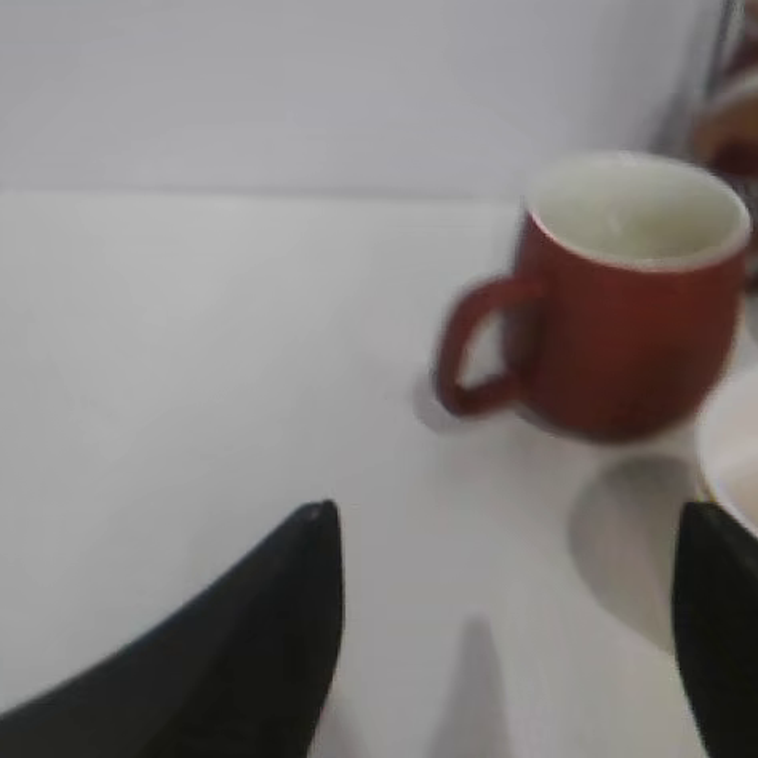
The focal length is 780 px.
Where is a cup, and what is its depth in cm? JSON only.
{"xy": [619, 298], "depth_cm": 25.2}
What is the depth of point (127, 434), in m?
0.29
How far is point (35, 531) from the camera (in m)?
0.26
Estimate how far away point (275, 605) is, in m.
0.09
